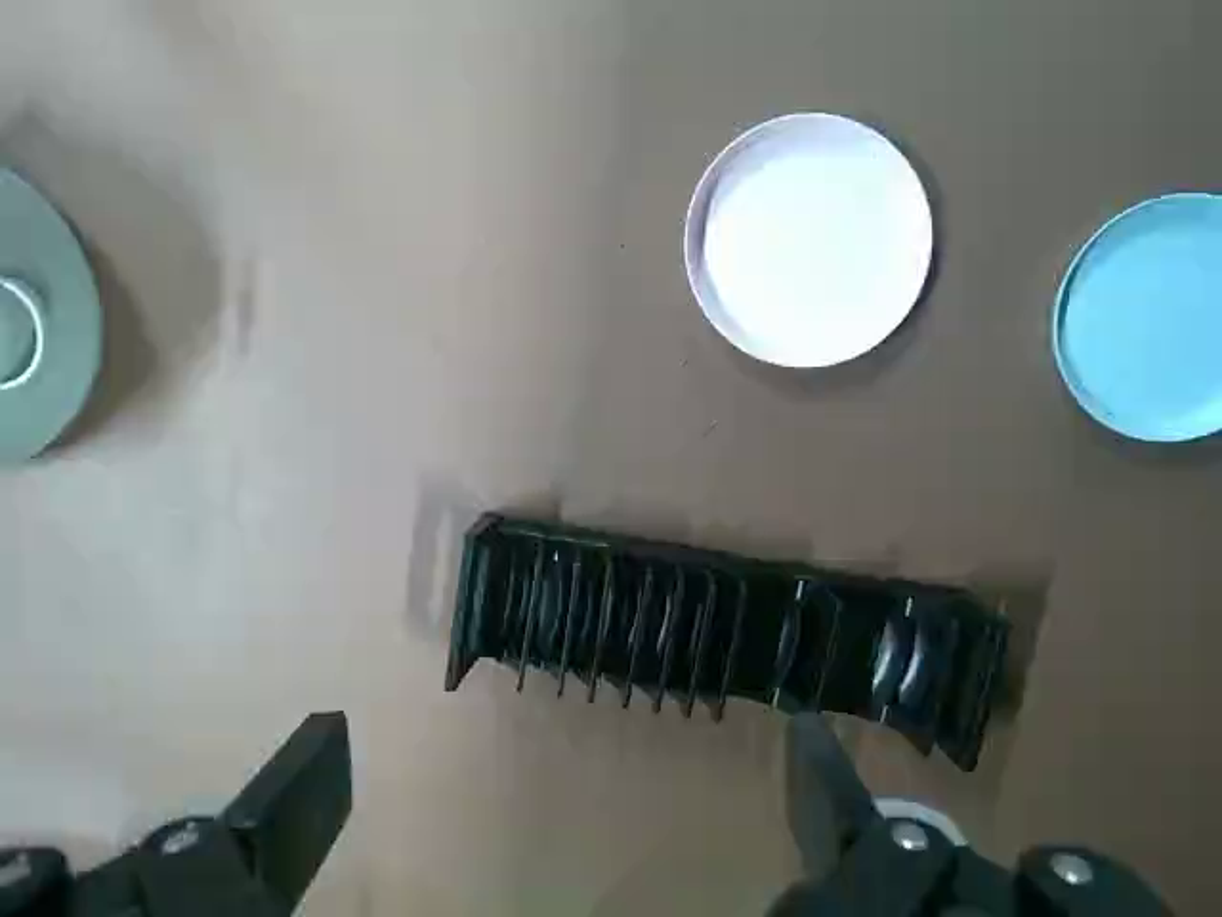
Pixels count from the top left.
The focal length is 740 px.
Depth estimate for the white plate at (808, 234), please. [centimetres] 56.3cm
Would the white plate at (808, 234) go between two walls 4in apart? no
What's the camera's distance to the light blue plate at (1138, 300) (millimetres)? 566mm
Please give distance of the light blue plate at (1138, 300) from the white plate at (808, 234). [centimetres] 26.2cm
